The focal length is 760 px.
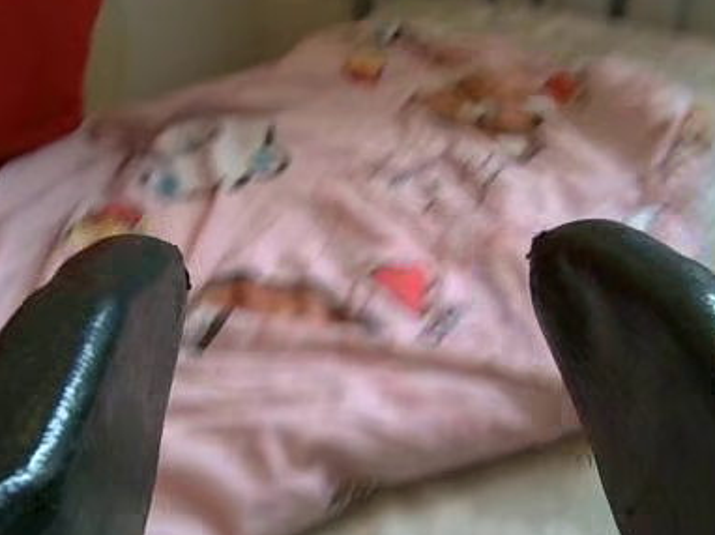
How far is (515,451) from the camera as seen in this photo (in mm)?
539

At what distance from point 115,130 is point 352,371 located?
527 millimetres

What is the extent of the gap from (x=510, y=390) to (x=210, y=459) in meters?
0.216

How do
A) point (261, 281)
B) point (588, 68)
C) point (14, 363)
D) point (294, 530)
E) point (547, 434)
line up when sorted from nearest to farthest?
1. point (14, 363)
2. point (294, 530)
3. point (547, 434)
4. point (261, 281)
5. point (588, 68)

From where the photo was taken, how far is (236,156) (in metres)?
0.835

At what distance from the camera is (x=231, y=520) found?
1.447 feet

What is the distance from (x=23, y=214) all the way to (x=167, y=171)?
15.7 centimetres

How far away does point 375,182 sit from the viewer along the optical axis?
0.807 meters

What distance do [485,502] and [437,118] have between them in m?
0.556

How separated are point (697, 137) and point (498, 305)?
387mm

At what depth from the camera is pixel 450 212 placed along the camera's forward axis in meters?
0.772

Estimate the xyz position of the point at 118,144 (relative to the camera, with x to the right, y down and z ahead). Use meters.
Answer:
(-0.282, -0.144, 0.884)

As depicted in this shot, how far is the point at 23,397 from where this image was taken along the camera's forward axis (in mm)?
61

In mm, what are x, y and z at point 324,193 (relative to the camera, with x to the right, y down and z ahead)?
(-35, -77, 783)

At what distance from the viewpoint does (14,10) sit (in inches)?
28.94

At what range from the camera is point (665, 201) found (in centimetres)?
80.5

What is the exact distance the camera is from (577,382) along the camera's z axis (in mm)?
95

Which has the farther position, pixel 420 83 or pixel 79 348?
pixel 420 83

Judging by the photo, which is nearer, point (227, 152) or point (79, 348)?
point (79, 348)

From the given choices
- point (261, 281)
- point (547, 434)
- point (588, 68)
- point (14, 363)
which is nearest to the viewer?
point (14, 363)

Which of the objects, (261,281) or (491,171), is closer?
(261,281)

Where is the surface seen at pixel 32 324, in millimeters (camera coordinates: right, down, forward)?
(-30, 5, 68)

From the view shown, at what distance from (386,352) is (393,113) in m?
0.472
